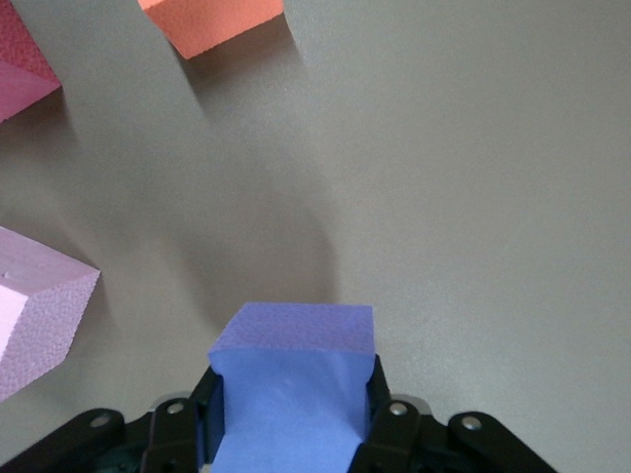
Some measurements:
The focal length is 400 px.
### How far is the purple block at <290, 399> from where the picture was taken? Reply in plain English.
About 5.2 inches from the camera.

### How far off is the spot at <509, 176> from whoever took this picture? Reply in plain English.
The spot at <509, 176> sits about 8.9 inches away.

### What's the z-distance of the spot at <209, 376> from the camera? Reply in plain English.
Somewhere near 5.5 inches.

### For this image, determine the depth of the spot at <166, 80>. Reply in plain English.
Roughly 8.6 inches from the viewpoint.

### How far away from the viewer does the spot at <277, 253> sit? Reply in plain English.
9.0 inches from the camera.

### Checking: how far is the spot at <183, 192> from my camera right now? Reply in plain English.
Depth: 8.8 inches.

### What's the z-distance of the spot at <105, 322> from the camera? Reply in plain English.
I'd estimate 9.1 inches.

